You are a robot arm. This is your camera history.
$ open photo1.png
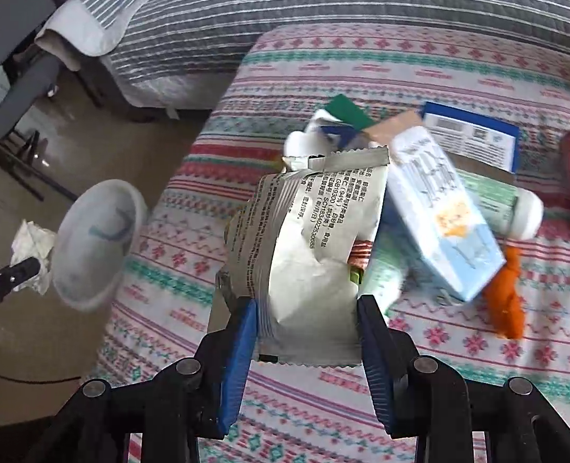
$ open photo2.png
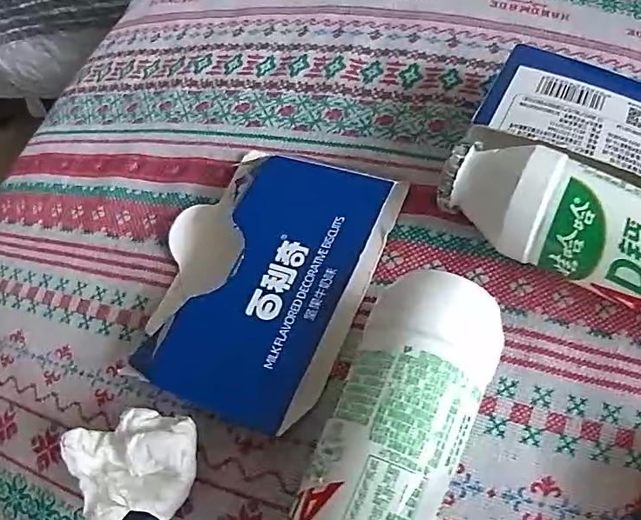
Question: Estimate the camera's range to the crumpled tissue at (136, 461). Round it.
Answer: Approx. 6 in.

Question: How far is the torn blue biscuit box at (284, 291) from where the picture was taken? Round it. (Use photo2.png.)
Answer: Approx. 6 in.

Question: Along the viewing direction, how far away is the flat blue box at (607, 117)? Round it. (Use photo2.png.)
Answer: Approx. 6 in.

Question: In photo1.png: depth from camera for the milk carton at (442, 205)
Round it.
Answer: Approx. 7 in.

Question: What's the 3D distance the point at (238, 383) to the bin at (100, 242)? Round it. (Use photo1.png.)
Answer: Approx. 19 in.

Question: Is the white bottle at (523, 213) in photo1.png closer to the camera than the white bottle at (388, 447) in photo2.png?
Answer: No.

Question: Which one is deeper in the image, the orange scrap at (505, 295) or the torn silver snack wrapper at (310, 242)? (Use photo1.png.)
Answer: The orange scrap.

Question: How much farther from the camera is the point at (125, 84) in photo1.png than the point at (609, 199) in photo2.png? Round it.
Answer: 24 in.

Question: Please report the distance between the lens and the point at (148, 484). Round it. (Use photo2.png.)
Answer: Approx. 6 in.

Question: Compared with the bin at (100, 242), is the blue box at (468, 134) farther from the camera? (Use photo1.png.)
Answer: No.

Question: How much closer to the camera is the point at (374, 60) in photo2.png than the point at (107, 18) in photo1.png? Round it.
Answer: 16 in.

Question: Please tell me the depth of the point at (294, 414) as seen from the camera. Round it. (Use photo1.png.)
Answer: Approx. 8 in.

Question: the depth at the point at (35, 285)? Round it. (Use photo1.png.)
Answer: Approx. 10 in.

